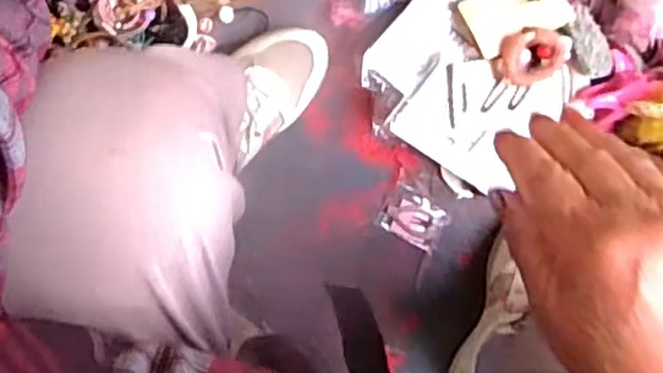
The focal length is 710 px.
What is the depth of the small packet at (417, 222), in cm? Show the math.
Edge pixels: (385, 200), (440, 234)
Actual size ~ 7.0 cm
Size in the image = sqrt((440 - 385)**2 + (234 - 200)**2) = 65 px
Depth = focal length * actual size / size in the image = 710 * 7.0 / 65 = 76.5 cm
